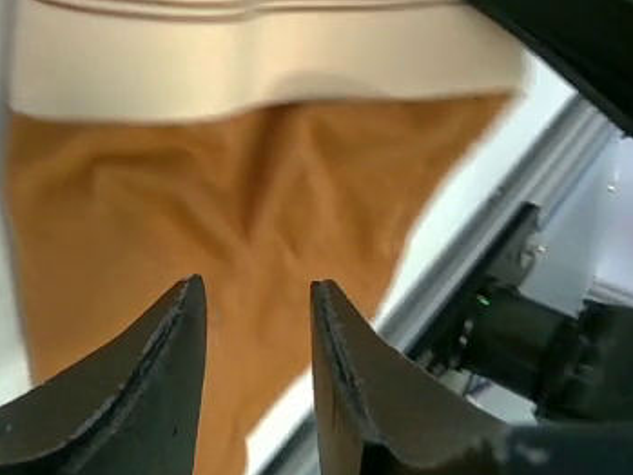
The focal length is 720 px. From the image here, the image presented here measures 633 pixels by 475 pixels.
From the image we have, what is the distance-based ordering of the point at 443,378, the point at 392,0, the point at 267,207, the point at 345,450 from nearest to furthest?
1. the point at 345,450
2. the point at 392,0
3. the point at 267,207
4. the point at 443,378

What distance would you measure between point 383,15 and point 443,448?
0.552 ft

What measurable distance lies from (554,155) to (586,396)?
0.201 m

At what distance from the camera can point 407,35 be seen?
21.4cm

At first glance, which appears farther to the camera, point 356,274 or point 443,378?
point 443,378

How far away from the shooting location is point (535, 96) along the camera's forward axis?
0.469 m

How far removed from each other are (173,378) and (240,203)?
0.149 meters

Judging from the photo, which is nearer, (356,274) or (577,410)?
(356,274)

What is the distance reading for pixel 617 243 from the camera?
2.522 ft

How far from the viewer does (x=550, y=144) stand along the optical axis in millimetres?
526

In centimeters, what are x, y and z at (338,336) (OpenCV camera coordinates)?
(0.3, 1.5, 10.9)

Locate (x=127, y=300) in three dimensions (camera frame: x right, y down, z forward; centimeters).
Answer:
(-5.9, 1.9, 22.2)

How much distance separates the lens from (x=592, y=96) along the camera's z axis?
177 mm

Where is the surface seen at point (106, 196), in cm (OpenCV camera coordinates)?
(-6.1, -1.2, 20.4)

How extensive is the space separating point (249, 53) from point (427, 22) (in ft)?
0.178

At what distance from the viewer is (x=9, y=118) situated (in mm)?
179

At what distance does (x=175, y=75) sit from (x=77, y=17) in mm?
30

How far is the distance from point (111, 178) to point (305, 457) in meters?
0.231

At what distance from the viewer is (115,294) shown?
21.7 centimetres

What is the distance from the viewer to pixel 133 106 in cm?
18.6

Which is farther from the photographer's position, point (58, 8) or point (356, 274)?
point (356, 274)

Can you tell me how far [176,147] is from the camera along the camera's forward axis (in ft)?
0.706

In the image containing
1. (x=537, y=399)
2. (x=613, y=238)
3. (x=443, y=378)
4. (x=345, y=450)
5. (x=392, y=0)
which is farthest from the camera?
(x=613, y=238)
